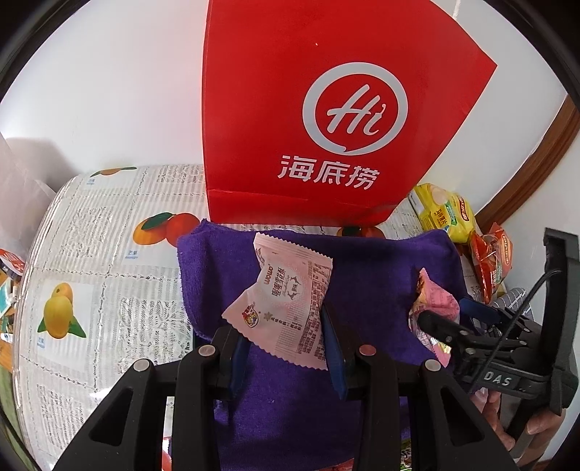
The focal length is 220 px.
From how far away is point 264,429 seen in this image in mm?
142

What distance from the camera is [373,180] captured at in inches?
7.91

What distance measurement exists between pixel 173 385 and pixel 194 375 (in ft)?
0.04

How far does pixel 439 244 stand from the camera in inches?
10.38

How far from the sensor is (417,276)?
0.26 metres

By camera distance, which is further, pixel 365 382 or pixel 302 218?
pixel 302 218

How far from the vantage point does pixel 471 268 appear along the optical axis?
0.32 m

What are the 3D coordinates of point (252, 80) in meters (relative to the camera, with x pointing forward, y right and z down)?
(0.111, -0.022, -0.110)

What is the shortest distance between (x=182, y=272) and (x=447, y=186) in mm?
503

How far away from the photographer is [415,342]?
0.21 meters

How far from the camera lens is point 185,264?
174 millimetres

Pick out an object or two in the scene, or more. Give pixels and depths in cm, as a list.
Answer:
- pale pink snack packet (286, 303): 11.1 cm
- tall red paper bag (326, 119): 14.1 cm
- purple towel (370, 275): 24.1 cm

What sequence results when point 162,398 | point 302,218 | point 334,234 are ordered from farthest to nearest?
1. point 334,234
2. point 302,218
3. point 162,398

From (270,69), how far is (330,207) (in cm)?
15.9

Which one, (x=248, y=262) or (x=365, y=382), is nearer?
(x=365, y=382)

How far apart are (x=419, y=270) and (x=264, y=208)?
0.706 feet

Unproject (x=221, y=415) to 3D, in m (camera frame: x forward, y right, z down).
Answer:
(0.123, -0.047, 0.117)

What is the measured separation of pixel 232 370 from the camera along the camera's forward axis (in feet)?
0.24
